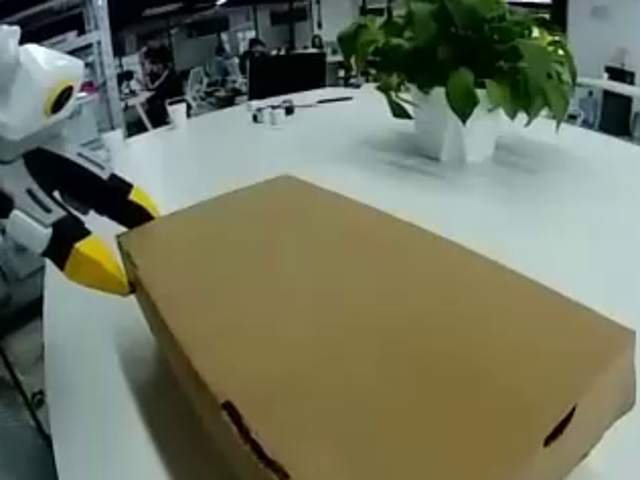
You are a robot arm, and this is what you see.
Prompt: Depth estimate for the spot at (343, 440), please. Answer in centimeters. Write numbers in words.
Response: eleven centimetres

Prompt: If I'm looking through this camera, how far away is the spot at (391, 359) in centimeters? Write numbers in words.
Response: fourteen centimetres

Prompt: Please identify which of the spot at (25, 321) and the spot at (209, 246) is nearest the camera.
Response: the spot at (209, 246)

Prompt: How much further away from here is the spot at (632, 43) than the spot at (359, 148) in centimeters? Write numbers in words.
Response: two hundred ninety-eight centimetres

Prompt: What's the camera depth reading for the spot at (537, 179) in centimeters? Write numbers in words.
Response: fifty-nine centimetres

Prompt: Find the distance between the spot at (391, 359) and the spot at (359, 148). Answer in centimeters. Write numbers in words.
Response: sixty-nine centimetres

